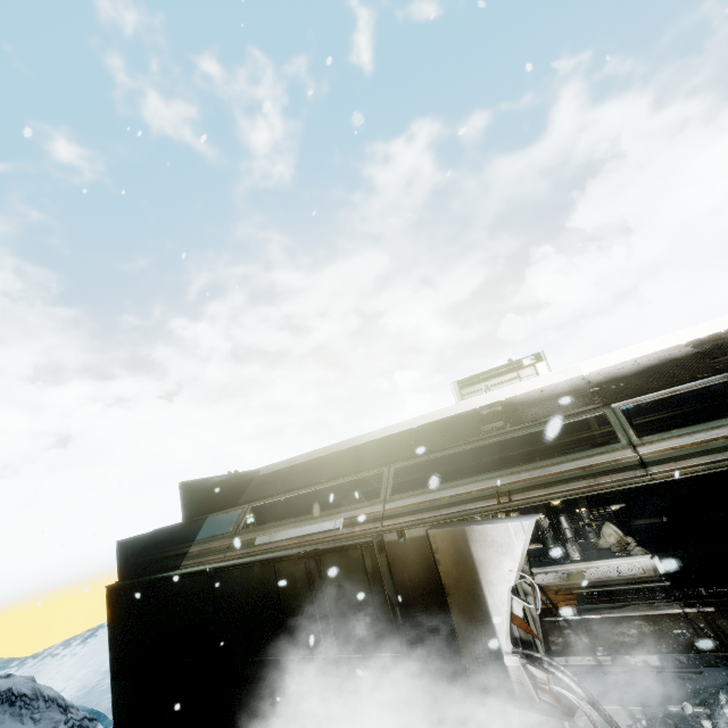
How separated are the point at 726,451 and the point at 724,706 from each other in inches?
116

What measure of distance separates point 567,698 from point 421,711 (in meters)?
2.09

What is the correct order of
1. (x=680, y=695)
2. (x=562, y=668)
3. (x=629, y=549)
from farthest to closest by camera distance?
(x=629, y=549) > (x=680, y=695) > (x=562, y=668)

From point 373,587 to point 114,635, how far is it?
6782 millimetres

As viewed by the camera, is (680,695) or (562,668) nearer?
(562,668)

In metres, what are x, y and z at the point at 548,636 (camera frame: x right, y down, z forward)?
(3.79, 5.58, 7.46)

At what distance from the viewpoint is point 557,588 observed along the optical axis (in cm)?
922

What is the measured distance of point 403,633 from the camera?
5.19 metres

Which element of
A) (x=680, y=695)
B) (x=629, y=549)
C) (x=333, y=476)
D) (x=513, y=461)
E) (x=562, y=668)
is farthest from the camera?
(x=513, y=461)

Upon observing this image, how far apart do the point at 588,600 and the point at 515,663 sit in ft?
20.3

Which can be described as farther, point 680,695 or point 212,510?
point 212,510

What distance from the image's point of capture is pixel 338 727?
5.26 metres

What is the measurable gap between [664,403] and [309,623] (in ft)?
39.0

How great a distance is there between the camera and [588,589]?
8.95m

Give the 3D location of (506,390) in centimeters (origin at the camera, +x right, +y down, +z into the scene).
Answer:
(301, 56, 768)

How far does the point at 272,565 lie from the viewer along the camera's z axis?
6.18m

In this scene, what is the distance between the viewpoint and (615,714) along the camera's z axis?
458 centimetres

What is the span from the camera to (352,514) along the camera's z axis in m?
6.21

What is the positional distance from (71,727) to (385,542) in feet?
37.2

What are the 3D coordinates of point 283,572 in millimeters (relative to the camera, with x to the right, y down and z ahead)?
(-1333, 3470, 6051)

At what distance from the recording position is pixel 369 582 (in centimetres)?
532

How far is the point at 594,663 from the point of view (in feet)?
20.5

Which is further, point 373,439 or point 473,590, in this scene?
point 373,439
